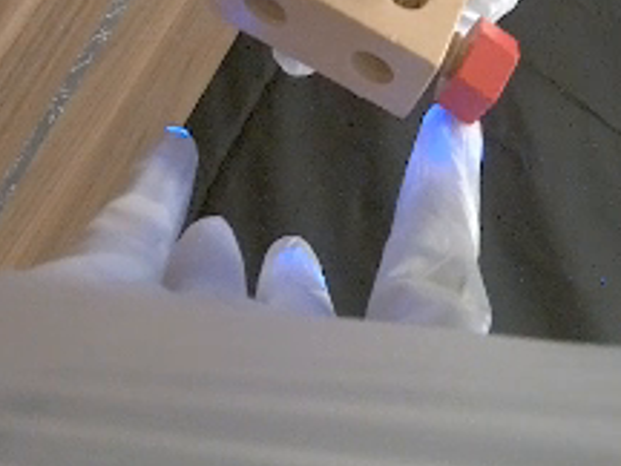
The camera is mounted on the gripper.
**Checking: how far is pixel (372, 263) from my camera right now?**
about 0.666 m

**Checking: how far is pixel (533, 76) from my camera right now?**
about 0.692 m

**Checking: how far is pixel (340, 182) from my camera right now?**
about 0.670 m

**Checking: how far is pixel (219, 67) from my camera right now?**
about 0.673 m

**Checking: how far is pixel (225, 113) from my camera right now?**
about 0.670 m

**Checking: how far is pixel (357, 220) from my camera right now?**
about 0.668 m

